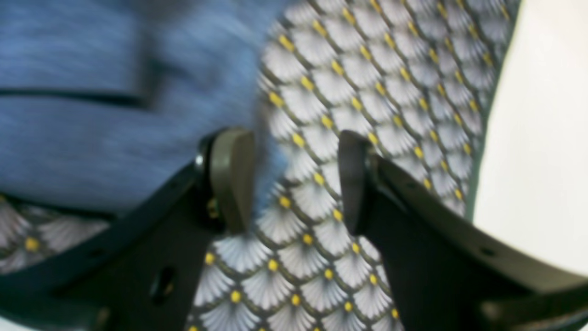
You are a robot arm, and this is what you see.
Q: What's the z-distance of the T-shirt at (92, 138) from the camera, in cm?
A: It's roughly 12 cm from the lens.
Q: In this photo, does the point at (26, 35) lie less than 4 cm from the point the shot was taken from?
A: no
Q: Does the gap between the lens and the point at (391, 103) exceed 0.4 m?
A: no
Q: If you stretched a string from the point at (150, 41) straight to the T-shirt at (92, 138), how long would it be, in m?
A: 0.06 m or so.
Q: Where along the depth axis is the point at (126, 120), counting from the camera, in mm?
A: Approximately 123 mm.
